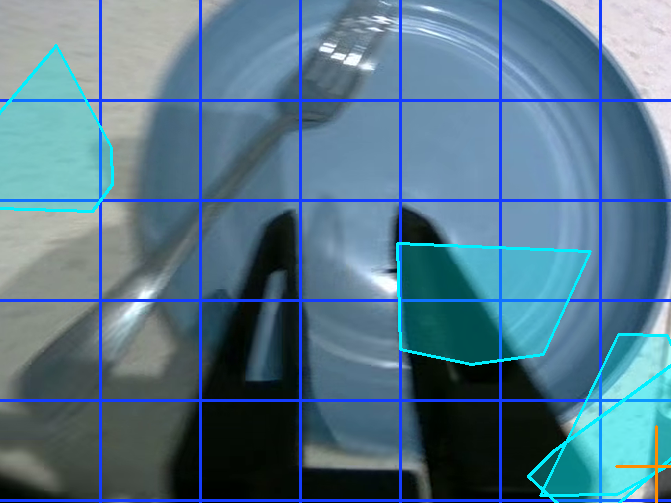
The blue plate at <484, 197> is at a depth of twenty-one centimetres.
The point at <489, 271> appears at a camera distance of twenty centimetres.
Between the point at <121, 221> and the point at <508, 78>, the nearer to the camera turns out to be the point at <121, 221>.
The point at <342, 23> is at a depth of twenty-one centimetres.
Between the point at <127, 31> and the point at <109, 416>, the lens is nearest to the point at <109, 416>.
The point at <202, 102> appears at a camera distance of nineteen centimetres.
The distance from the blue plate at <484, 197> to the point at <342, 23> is nine centimetres.
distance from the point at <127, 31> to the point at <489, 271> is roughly eighteen centimetres
